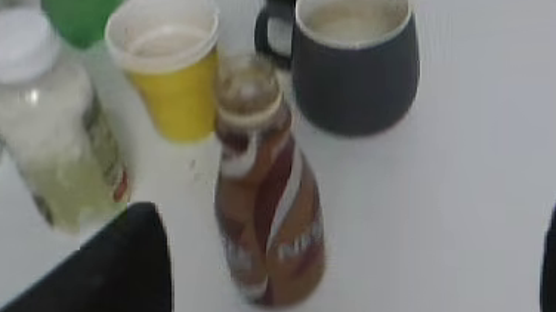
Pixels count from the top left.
Query: Suppose the black cup seen at x=355, y=49 was accidentally set down in the yellow paper cup seen at x=161, y=36's spot. To return it, should it go left or right in this view?
Result: right
Query: To lose sight of the yellow paper cup seen at x=161, y=36 as quickly as possible by panning, which way should the camera go, left or right?
Result: right
